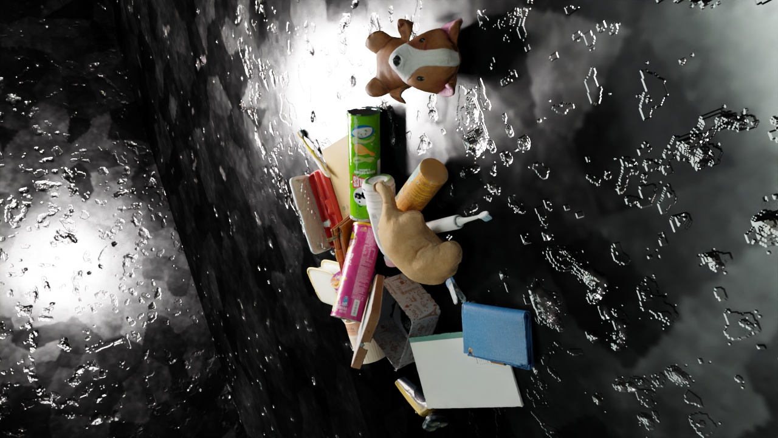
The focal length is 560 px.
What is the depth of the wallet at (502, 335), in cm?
97.5
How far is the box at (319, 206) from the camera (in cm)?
139.5
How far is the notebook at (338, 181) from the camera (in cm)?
131.6
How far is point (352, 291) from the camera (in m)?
1.272
